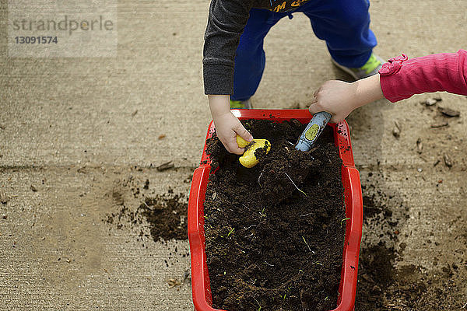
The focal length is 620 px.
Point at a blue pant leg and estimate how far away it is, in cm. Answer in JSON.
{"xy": [251, 53], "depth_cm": 138.7}
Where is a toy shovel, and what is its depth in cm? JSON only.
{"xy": [313, 131], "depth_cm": 127.7}
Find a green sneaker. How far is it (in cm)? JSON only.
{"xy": [364, 68], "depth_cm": 161.0}
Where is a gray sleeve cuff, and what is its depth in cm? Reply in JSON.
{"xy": [218, 79], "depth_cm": 121.1}
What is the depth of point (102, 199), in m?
1.524
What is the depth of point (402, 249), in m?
1.435
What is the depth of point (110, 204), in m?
1.516
